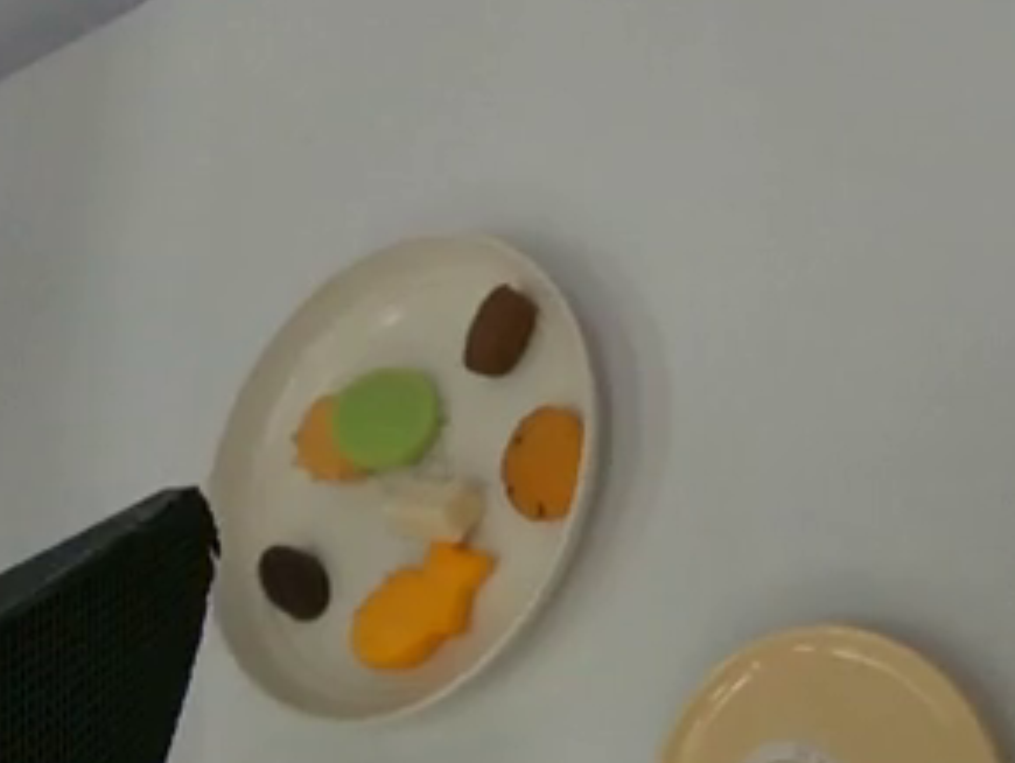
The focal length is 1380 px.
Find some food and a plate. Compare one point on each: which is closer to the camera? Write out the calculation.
Food: pixel (544, 460), depth ≈ 50.9 cm
Plate: pixel (404, 309), depth ≈ 58.2 cm
Compare the depths: 50.9 < 58.2
Closer to the camera: food
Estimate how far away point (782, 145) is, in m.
0.517
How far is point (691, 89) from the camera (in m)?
0.552
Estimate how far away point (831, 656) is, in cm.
42.3
